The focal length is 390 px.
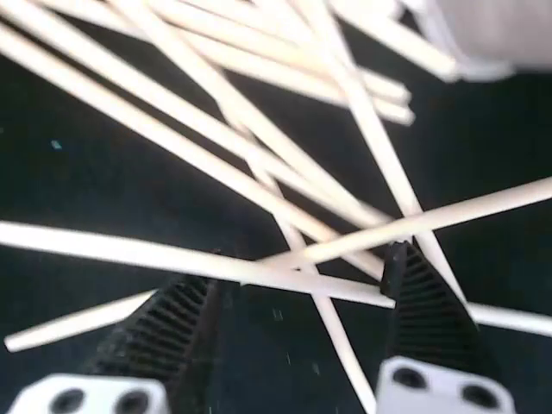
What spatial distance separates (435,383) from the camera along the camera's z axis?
0.072m

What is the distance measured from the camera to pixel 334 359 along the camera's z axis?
155 mm

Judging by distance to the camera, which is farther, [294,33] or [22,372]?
[22,372]

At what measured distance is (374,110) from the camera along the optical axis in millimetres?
120

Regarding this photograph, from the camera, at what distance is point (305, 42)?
111 millimetres

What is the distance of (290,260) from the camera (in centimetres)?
13.6

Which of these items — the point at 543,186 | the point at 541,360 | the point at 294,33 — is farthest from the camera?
the point at 541,360

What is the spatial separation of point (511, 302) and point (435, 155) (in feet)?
0.229

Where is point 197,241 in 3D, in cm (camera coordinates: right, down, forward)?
(-2.5, 1.3, 13.2)

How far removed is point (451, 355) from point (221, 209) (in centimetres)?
7.8

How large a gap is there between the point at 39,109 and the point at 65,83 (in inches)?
0.45

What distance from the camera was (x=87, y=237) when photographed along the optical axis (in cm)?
13.0

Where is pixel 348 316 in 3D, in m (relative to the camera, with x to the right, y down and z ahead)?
(0.029, 0.043, 0.147)

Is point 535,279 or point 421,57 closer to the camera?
point 421,57

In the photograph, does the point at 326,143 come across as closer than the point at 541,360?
Yes

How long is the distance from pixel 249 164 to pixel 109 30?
0.054 m

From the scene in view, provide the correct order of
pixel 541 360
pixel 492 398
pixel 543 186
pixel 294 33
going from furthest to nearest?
pixel 541 360 → pixel 543 186 → pixel 294 33 → pixel 492 398

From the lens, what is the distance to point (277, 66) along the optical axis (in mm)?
114

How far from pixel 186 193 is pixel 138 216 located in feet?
0.058

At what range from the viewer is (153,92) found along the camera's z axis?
114mm

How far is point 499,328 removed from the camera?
0.502 feet

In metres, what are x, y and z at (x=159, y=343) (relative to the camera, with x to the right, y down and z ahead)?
(-0.025, 0.032, 0.088)
